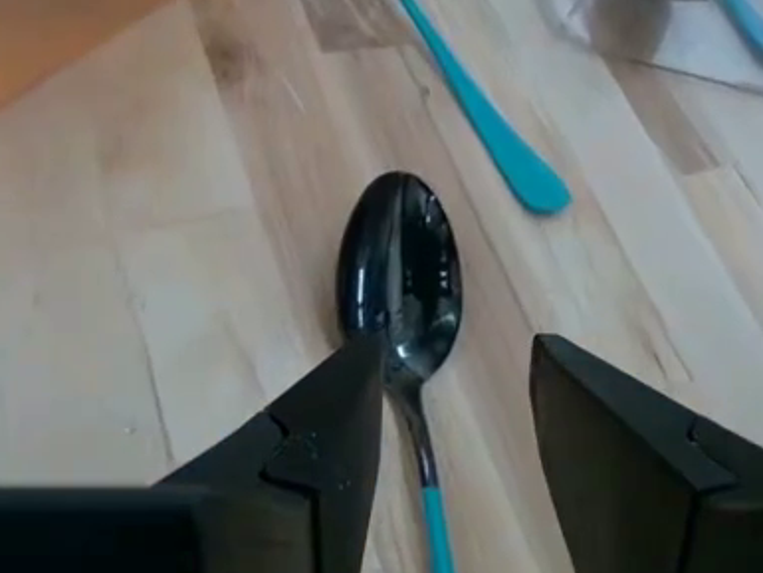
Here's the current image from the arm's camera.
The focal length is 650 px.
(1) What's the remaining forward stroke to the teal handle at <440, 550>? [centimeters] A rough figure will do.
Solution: 4 centimetres
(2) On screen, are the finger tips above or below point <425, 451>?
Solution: above
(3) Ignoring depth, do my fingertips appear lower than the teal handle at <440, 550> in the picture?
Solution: no
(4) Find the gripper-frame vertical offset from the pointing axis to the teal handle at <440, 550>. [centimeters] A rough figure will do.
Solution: down: 8 centimetres
